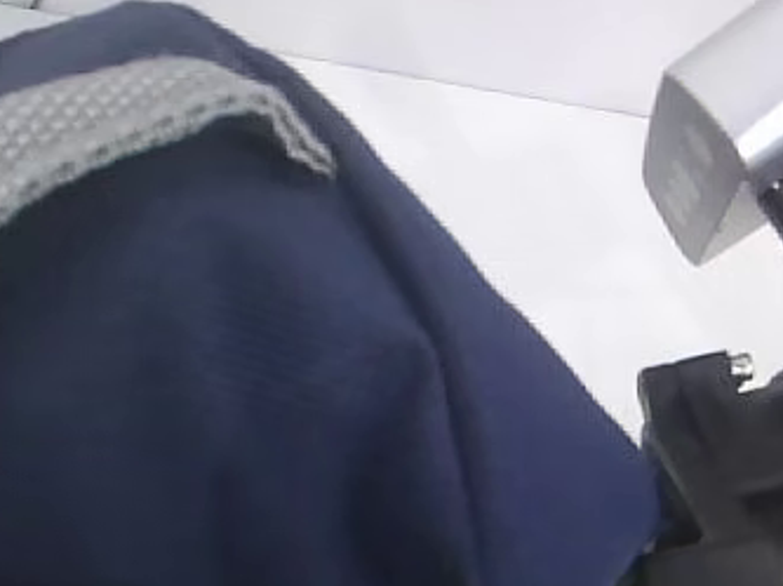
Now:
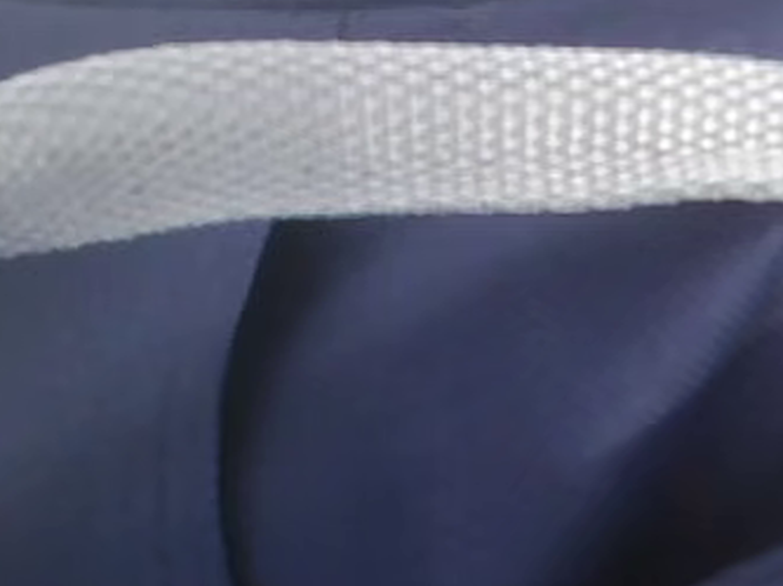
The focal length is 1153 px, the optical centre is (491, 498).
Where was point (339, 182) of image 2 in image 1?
out of view
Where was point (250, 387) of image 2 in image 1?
out of view
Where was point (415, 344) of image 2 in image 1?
out of view
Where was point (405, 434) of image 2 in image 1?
out of view
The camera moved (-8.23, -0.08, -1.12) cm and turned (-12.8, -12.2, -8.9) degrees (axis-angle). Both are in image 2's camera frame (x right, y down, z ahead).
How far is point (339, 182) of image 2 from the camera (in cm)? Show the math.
Match in image 1: out of view, so can't triangulate
Depth ≈ 11.3 cm
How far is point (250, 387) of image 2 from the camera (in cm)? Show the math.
Match in image 1: out of view, so can't triangulate
Depth ≈ 12.3 cm
